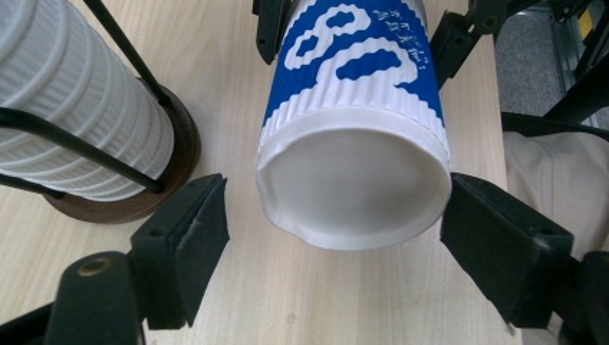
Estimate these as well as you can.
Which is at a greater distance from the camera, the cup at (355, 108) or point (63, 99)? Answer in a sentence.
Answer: When the cup at (355, 108) and point (63, 99) are compared by camera distance, the farther is point (63, 99).
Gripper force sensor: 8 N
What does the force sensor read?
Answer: 8 N
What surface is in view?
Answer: A light wood-grain tabletop
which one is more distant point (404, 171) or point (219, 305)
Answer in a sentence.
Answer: Between point (404, 171) and point (219, 305), the one lying at greater depth is point (219, 305).
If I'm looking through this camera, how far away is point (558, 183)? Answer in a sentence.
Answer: Point (558, 183) lies at roughly 31.0 cm from the camera.
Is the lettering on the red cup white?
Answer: The lettering is white, but the cup is blue and white, not red.
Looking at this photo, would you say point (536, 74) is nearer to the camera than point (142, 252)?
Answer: no
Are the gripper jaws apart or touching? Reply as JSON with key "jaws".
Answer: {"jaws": "apart"}
